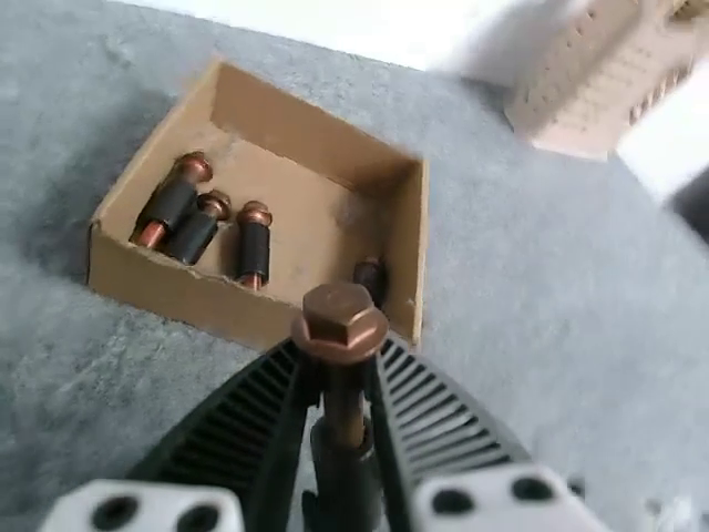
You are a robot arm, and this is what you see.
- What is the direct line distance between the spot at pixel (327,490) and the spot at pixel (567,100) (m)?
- 0.528 meters.
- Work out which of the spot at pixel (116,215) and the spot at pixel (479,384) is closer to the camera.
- The spot at pixel (116,215).
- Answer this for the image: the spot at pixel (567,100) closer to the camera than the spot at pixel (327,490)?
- No.
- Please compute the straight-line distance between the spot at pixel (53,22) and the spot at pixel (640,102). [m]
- 0.581 meters.
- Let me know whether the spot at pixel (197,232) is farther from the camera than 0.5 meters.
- No.
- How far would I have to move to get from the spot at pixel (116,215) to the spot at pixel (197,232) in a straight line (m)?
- 0.047 meters.
